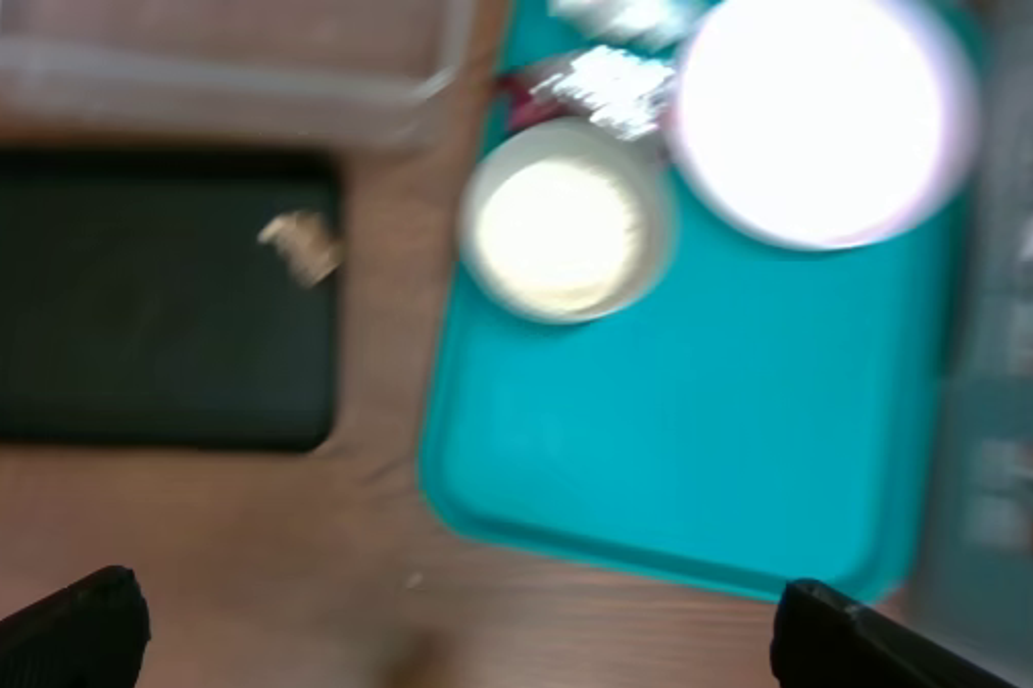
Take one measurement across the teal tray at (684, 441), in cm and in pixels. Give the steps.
Actual span ~ 31.1 cm
Edges: (443, 333), (933, 411)
Span in pixels = sqrt((933 - 443)**2 + (411 - 333)**2) = 496 px
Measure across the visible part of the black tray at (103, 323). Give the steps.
Actual span ~ 19.0 cm
Edges: (106, 441), (116, 149)
Span in pixels = sqrt((116 - 106)**2 + (441 - 149)**2) = 292 px
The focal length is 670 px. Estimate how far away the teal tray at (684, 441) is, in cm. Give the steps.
Distance from the camera = focal length * actual span / span in pixels = 670 * 31.1 / 496 = 42.0 cm
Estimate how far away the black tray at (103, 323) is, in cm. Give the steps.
Distance from the camera = focal length * actual span / span in pixels = 670 * 19.0 / 292 = 43.6 cm
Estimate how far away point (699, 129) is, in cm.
42.5
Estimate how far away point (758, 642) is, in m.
0.41
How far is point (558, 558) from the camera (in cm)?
41.1
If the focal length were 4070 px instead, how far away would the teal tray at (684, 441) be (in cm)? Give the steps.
Distance from the camera = focal length * actual span / span in pixels = 4070 * 31.1 / 496 = 255.2 cm
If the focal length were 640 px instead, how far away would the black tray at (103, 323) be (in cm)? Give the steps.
Distance from the camera = focal length * actual span / span in pixels = 640 * 19.0 / 292 = 41.6 cm
